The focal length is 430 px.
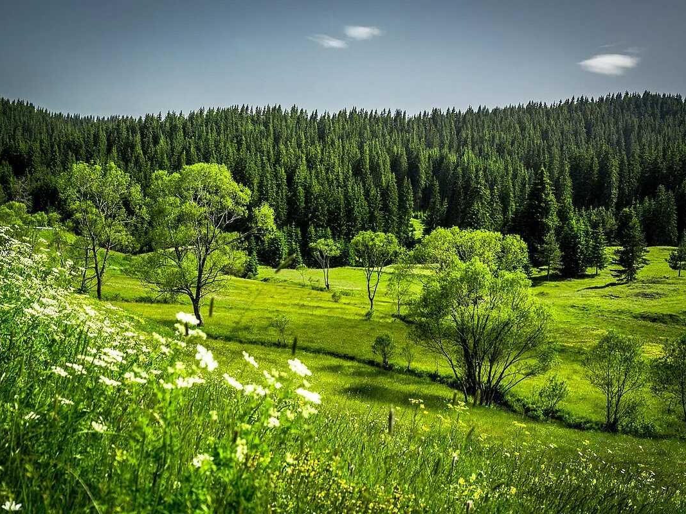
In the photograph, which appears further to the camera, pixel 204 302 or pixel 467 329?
pixel 204 302

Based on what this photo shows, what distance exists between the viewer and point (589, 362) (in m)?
38.0

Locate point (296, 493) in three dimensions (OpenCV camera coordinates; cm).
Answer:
(-32, 163, 297)

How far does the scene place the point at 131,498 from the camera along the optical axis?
1931 mm

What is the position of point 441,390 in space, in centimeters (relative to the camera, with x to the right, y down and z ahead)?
(856, 1163, 3746)

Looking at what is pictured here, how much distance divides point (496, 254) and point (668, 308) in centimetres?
2930

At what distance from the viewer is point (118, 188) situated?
1863 inches

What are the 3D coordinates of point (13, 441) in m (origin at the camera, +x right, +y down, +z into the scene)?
(-1.61, 0.90, 2.11)

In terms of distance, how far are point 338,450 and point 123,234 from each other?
163 feet

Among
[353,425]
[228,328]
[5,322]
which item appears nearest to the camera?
[5,322]

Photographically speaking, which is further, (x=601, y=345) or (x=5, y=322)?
(x=601, y=345)

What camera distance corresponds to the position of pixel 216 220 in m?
40.9

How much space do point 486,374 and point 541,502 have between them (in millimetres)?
43011

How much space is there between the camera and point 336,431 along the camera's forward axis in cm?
532

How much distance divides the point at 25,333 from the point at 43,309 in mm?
813

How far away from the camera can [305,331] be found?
51843 millimetres

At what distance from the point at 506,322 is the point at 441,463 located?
33.2 metres

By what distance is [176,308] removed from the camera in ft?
172

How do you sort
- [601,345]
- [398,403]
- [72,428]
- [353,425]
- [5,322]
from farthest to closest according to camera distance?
[601,345] > [398,403] > [353,425] > [5,322] > [72,428]

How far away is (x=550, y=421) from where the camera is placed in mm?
35015

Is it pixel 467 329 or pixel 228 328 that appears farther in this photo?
pixel 228 328

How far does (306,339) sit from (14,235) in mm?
31339

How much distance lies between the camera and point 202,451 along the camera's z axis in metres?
3.10
